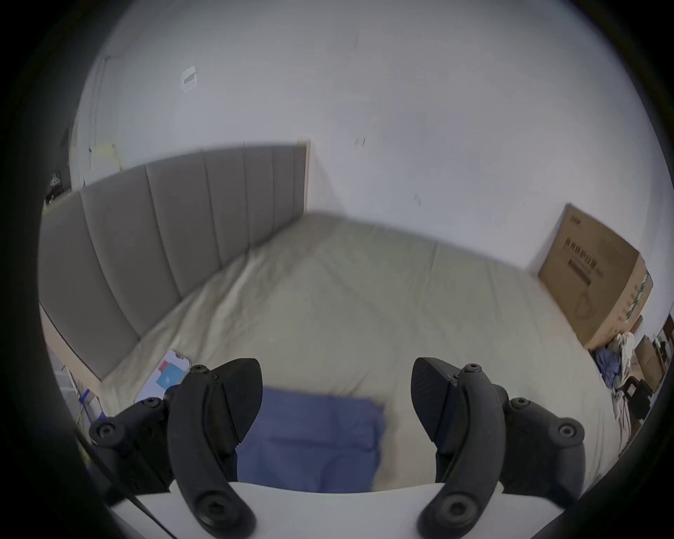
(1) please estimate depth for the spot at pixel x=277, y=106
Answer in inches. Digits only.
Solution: 32.4
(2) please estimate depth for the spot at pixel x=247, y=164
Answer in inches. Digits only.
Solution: 21.1
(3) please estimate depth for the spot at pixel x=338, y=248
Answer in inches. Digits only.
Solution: 30.0
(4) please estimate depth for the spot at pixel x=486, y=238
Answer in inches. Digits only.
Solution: 34.5
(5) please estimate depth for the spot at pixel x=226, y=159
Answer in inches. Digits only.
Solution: 17.8
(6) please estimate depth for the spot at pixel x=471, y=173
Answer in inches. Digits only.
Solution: 29.6
